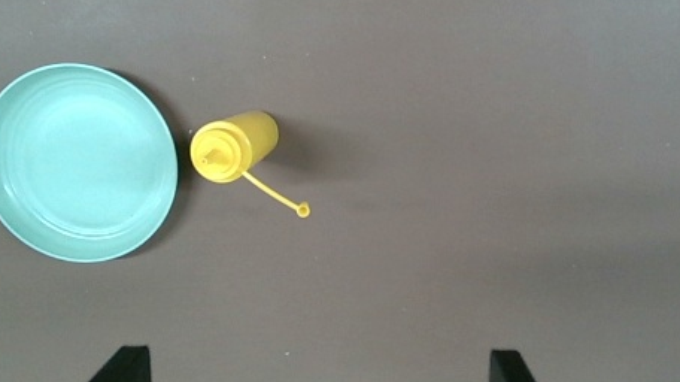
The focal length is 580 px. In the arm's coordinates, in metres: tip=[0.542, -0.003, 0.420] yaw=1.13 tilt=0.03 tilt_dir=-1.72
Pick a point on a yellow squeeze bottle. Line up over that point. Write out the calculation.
Yellow squeeze bottle: pixel (228, 145)
Spot straight below the gripper: (359, 159)
Gap right in the picture ≈ -0.095 m
Gap up in the picture ≈ 0.031 m
Picture right, in the arm's axes = (cos(yaw), sin(yaw)) = (cos(1.13), sin(1.13)) = (0.427, 0.904)
Picture up, in the arm's axes = (-sin(yaw), cos(yaw)) = (-0.904, 0.427)
Move = gap right * picture right + gap up * picture up = -0.095 * (0.427, 0.904) + 0.031 * (-0.904, 0.427) = (-0.069, -0.073) m
Target = tip + move = (0.542, -0.003) + (-0.069, -0.073) = (0.473, -0.076) m
Length of the move = sqrt((-0.069)^2 + (-0.073)^2) = 0.100 m
Lined up already (within 0.02 m)? 0.100 >= 0.02, so no
